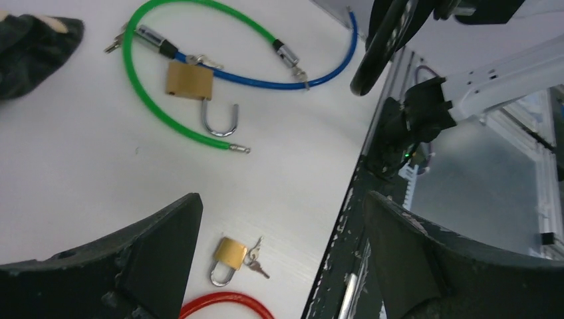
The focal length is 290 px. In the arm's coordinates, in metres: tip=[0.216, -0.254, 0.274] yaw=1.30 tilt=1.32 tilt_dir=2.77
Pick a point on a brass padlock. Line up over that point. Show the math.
Brass padlock: at (229, 255)
Going straight down, the gripper lands at: (210, 251)
Error right in the image ≈ 0.023 m
Error up in the image ≈ -0.005 m
Image right, in the arm's axes = (cos(yaw), sin(yaw)) = (cos(1.30), sin(1.30)) = (0.267, 0.964)
Image up, in the arm's axes = (-sin(yaw), cos(yaw)) = (-0.964, 0.267)
Move = error right * image right + error up * image up = 0.023 * (0.267, 0.964) + (-0.005) * (-0.964, 0.267) = (0.011, 0.021) m
Target = tip + move = (0.216, -0.254) + (0.011, 0.021) = (0.227, -0.233) m
Distance to move = sqrt(0.011^2 + 0.021^2) = 0.024 m
Lined up before moving (within 0.02 m)? 0.024 >= 0.02, so no
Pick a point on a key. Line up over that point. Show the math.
Key: at (255, 267)
Going straight down, the gripper lands at: (210, 251)
Error right in the image ≈ 0.062 m
Error up in the image ≈ -0.018 m
Image right, in the arm's axes = (cos(yaw), sin(yaw)) = (cos(1.30), sin(1.30)) = (0.267, 0.964)
Image up, in the arm's axes = (-sin(yaw), cos(yaw)) = (-0.964, 0.267)
Move = error right * image right + error up * image up = 0.062 * (0.267, 0.964) + (-0.018) * (-0.964, 0.267) = (0.034, 0.055) m
Target = tip + move = (0.216, -0.254) + (0.034, 0.055) = (0.250, -0.199) m
Distance to move = sqrt(0.034^2 + 0.055^2) = 0.065 m
Lined up before moving (within 0.02 m)? 0.065 >= 0.02, so no
